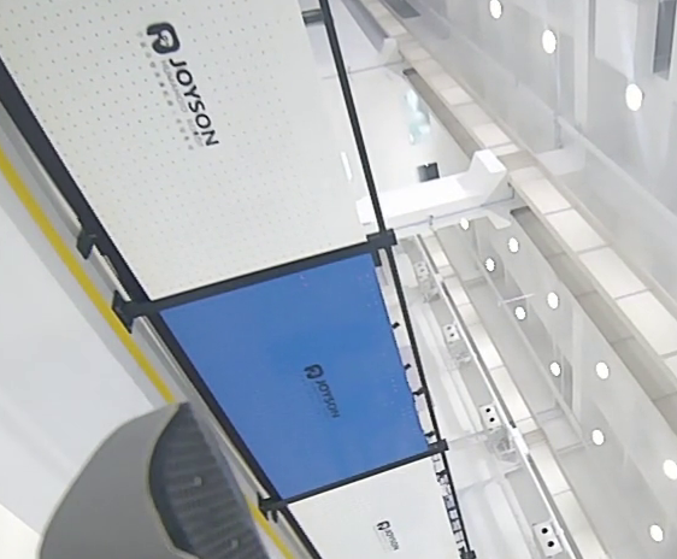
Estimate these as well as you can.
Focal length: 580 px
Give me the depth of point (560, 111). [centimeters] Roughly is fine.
1009 cm
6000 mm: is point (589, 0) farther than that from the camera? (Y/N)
Y
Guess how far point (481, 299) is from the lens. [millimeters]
10227 mm
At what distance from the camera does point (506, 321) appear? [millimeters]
9934 mm
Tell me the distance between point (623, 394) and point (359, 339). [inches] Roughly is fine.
258 in
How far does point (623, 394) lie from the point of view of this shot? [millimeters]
7920 mm
